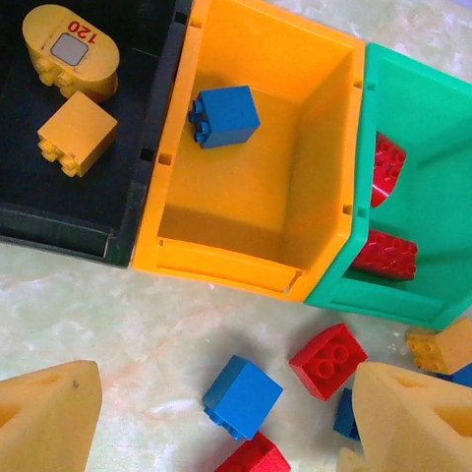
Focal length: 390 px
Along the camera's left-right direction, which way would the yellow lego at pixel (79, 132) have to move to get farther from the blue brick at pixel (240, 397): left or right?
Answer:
Left
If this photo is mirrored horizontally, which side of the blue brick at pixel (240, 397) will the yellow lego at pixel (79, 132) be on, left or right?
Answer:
Right
